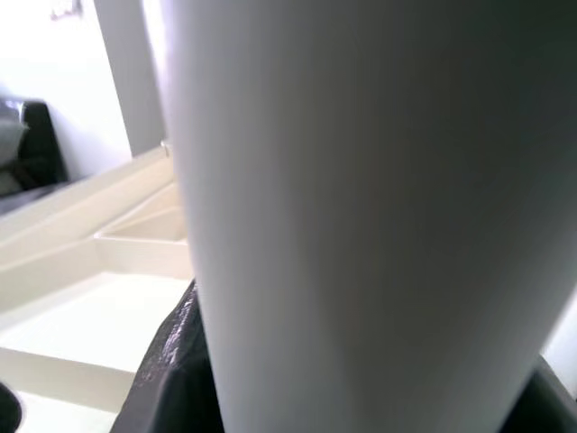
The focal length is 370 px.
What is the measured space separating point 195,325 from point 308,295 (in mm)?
25

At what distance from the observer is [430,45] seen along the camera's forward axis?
35mm

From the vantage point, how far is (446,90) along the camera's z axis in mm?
37

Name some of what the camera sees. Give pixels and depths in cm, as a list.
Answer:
- leg [361,217]: 4.3 cm

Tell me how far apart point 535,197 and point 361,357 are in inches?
1.20

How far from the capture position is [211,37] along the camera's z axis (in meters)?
0.038

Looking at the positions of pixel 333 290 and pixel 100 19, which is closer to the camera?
pixel 333 290

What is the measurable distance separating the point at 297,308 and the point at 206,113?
0.091 feet

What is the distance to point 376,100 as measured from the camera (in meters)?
0.037

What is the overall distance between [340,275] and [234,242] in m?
0.015

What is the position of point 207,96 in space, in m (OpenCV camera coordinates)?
(-0.010, -0.013, 0.042)

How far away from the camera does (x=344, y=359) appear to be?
0.171 feet

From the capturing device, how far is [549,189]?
0.042 meters

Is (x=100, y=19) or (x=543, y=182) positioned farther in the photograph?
(x=100, y=19)

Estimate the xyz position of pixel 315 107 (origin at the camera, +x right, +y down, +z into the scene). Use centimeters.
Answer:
(0.3, -1.1, 3.8)

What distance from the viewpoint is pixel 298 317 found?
50 mm

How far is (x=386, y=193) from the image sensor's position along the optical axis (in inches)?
1.63

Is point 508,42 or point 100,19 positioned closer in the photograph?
point 508,42
